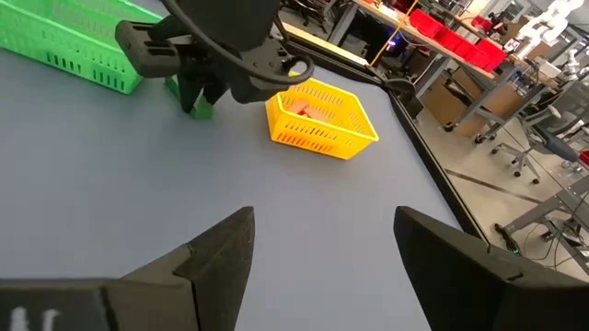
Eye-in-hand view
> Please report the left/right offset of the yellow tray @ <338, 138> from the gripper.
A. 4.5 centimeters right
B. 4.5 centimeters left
A. 4.5 centimeters right
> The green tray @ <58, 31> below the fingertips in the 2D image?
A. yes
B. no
B. no
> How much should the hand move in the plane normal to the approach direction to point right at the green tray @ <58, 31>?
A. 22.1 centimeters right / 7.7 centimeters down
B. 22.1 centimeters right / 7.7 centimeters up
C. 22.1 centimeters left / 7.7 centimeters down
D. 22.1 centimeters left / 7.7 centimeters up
D. 22.1 centimeters left / 7.7 centimeters up
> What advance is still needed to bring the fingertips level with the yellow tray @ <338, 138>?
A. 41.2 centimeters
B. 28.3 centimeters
B. 28.3 centimeters
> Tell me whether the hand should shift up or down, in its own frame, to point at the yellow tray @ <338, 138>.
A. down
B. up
A. down
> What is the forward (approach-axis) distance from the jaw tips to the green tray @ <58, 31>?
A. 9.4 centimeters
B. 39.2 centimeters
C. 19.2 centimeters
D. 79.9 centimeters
C. 19.2 centimeters
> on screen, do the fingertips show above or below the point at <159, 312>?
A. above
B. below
A. above
